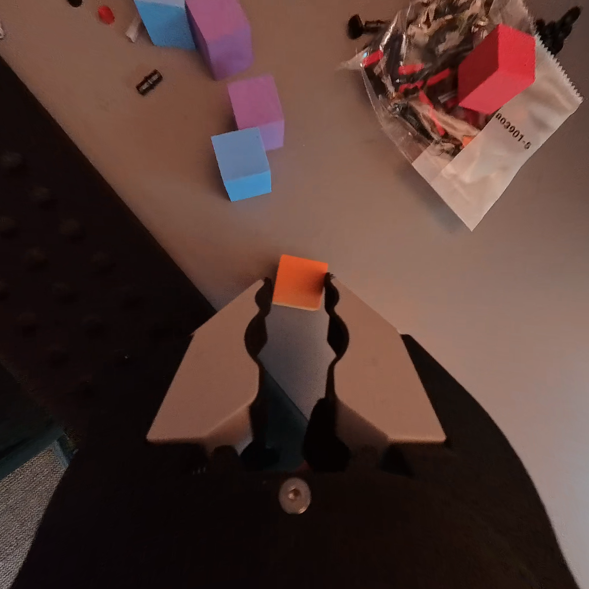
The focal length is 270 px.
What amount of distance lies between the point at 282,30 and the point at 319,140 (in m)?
0.071

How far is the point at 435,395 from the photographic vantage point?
0.071 metres

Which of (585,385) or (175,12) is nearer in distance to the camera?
(175,12)

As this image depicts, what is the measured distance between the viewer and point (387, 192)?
0.176 metres

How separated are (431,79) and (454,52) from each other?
22 mm

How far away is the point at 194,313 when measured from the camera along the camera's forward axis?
148 mm

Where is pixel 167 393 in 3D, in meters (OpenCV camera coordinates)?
(-0.034, 0.026, 0.072)

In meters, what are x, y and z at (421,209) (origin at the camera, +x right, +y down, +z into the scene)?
(0.081, -0.054, 0.177)

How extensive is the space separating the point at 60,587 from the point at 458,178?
0.717ft

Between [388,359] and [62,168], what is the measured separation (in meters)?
0.183

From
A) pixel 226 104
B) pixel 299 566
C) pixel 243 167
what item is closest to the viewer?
pixel 299 566

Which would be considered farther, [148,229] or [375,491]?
[148,229]

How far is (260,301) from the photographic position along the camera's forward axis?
0.116 meters

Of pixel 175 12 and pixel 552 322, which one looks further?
pixel 552 322

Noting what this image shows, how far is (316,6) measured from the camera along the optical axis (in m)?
0.179

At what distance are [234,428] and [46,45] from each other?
0.240 metres

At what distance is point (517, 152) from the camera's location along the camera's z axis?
0.173 m

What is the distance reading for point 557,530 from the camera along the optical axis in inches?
6.65

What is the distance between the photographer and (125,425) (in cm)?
6.4

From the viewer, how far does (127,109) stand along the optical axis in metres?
0.168

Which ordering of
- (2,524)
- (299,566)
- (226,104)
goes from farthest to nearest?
1. (2,524)
2. (226,104)
3. (299,566)

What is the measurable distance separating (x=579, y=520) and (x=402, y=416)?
224mm

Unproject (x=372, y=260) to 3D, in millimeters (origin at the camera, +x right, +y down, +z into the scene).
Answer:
(49, -21, 173)
